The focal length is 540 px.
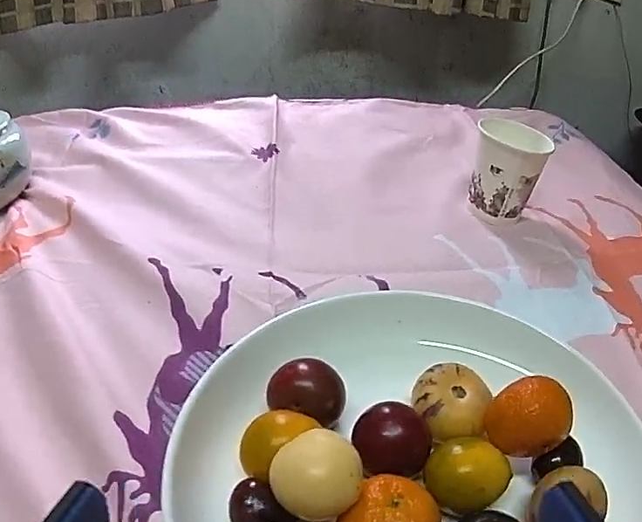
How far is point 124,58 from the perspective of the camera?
1029 millimetres

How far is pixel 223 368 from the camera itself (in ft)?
0.900

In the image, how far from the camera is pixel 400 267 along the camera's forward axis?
41.0cm

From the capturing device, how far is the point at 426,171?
1.774 feet

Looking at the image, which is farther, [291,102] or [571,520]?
[291,102]

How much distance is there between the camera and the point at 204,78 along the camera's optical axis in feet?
3.554

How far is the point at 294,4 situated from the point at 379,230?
765 mm

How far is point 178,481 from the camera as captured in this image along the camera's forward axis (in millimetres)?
219

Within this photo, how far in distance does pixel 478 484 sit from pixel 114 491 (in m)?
0.178

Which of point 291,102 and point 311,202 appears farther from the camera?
point 291,102

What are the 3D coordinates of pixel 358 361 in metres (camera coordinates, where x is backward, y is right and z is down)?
(-0.312, 0.022, 0.059)

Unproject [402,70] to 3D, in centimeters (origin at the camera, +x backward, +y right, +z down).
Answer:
(-112.1, 17.6, -42.2)

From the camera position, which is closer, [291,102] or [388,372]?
[388,372]

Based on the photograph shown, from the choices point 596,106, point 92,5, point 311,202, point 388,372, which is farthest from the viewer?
point 596,106

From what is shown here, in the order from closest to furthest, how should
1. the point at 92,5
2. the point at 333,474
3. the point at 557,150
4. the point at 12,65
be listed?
1. the point at 333,474
2. the point at 557,150
3. the point at 92,5
4. the point at 12,65

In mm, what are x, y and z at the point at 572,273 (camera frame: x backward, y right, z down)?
(-408, 206, 6)

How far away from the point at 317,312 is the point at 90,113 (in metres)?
0.485

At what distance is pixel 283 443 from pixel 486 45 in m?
1.106

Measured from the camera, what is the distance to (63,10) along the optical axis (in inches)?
32.46

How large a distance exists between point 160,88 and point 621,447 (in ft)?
3.549

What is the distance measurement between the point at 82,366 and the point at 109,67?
92.7 cm

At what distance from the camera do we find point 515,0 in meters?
0.936

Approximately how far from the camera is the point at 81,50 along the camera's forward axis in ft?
3.286
